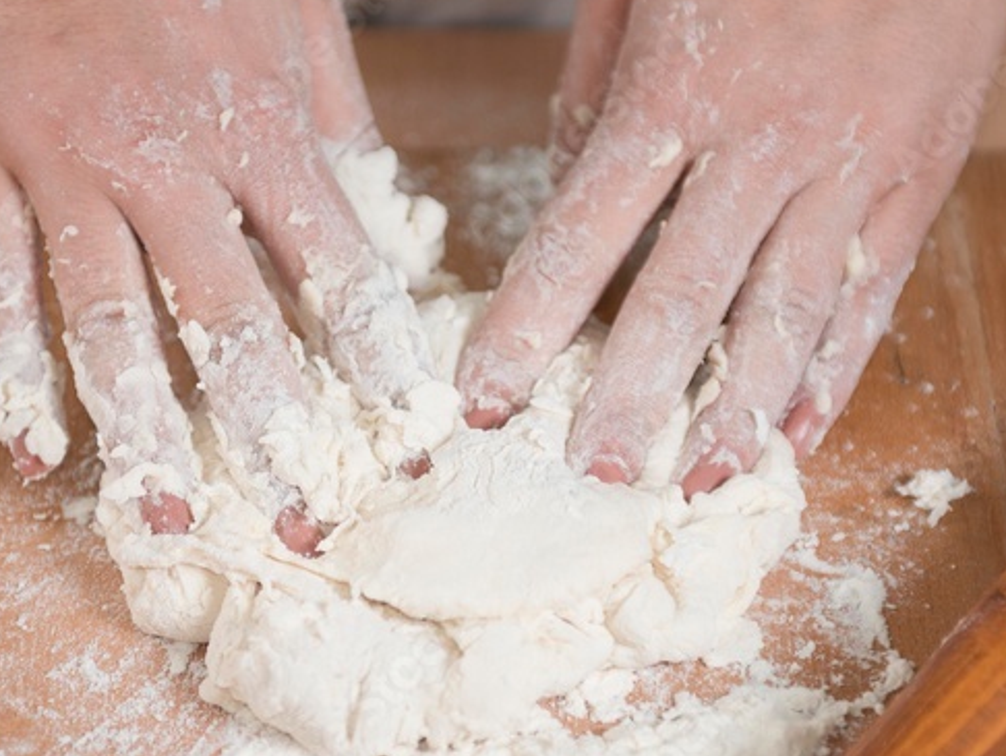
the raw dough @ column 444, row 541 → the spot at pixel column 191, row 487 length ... 5.3 centimetres
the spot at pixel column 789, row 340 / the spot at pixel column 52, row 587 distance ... 15.5 centimetres
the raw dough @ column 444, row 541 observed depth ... 55.6 centimetres
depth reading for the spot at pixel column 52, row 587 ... 58.2 centimetres
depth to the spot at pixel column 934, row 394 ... 61.2 centimetres
